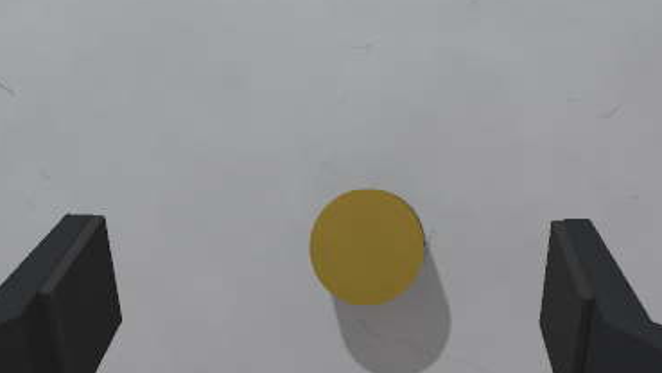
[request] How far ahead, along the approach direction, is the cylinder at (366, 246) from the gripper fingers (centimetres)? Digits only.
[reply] 8.3
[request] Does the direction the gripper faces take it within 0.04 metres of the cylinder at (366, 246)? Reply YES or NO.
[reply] NO
